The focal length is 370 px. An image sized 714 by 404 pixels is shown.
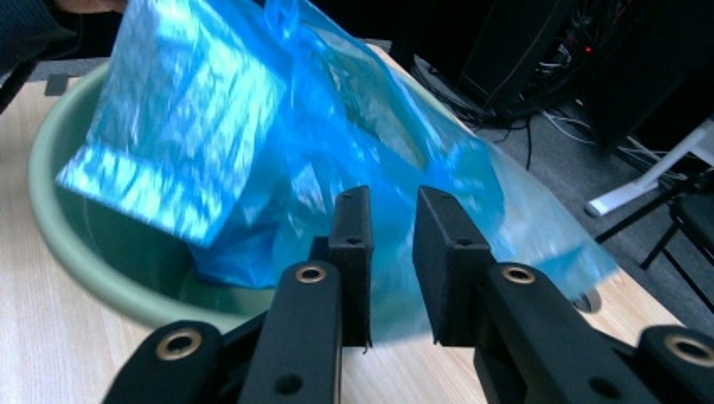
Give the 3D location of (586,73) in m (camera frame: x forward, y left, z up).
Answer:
(1.768, -1.122, 0.625)

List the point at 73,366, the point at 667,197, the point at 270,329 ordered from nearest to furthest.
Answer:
the point at 270,329, the point at 73,366, the point at 667,197

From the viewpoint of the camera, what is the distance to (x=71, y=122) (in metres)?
0.17

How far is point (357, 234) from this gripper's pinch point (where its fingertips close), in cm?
3.5

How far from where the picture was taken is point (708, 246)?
0.82 metres

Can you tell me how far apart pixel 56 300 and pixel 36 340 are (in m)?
0.03

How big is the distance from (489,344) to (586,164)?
1.94 meters

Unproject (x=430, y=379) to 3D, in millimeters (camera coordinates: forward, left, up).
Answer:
(318, -64, -156)

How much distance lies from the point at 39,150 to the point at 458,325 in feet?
0.59

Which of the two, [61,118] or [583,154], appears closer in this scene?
[61,118]

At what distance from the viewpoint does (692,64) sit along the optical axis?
1217 mm

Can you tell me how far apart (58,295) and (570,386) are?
381mm

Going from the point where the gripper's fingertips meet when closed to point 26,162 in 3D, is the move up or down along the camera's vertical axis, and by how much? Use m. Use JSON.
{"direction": "up", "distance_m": 0.048}

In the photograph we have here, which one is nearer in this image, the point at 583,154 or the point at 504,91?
the point at 504,91

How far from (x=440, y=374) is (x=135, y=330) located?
26.0 centimetres

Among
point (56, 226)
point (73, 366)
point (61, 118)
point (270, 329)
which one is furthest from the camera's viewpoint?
point (73, 366)

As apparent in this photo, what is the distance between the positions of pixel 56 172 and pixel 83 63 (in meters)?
1.45

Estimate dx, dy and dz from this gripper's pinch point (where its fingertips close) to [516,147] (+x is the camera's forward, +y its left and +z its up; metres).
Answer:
(1.555, -0.721, 0.254)

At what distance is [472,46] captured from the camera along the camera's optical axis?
154.7cm

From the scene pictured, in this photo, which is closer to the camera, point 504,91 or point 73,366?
point 73,366

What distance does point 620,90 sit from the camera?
1.54 m

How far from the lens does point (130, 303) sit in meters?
0.12

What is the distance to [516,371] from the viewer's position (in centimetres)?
6.3

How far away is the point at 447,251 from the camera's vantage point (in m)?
0.07

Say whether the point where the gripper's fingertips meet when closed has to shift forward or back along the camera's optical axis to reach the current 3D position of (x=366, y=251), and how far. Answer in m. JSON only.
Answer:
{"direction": "back", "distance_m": 0.039}

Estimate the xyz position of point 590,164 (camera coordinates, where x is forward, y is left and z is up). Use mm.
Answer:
(1694, -1089, 174)

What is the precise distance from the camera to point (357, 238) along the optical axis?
7.6 cm
